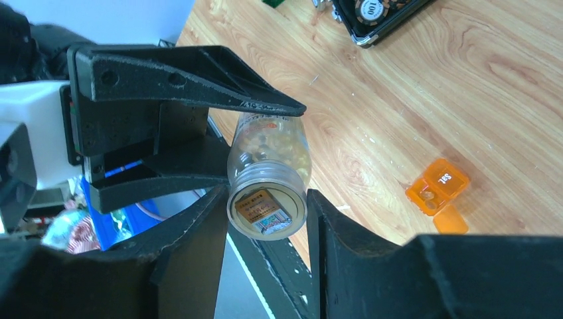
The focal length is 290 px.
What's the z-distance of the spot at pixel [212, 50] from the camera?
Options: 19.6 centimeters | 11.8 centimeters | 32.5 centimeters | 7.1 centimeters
19.6 centimeters
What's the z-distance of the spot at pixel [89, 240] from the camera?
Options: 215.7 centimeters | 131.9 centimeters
131.9 centimeters
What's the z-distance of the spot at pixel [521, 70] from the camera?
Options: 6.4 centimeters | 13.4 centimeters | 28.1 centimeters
28.1 centimeters
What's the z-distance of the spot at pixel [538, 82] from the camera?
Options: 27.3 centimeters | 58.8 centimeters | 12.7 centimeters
27.3 centimeters
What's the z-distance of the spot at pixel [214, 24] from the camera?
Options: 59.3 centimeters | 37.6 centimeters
59.3 centimeters
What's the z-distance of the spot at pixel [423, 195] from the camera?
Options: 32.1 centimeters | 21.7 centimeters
32.1 centimeters
